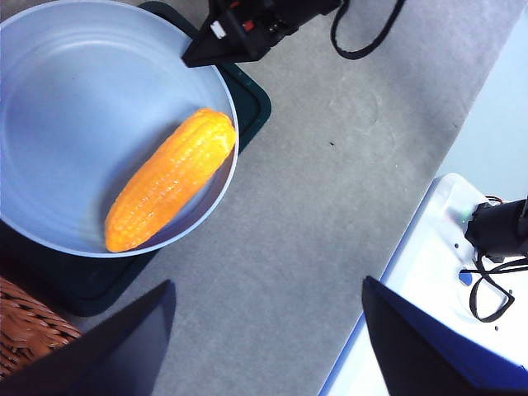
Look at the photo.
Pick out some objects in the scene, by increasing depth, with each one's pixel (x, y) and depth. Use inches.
brown wicker basket: [30, 330]; 10.0 in
yellow toy corn: [184, 162]; 11.8 in
dark green tray: [81, 285]; 12.0 in
blue plate: [90, 90]; 13.1 in

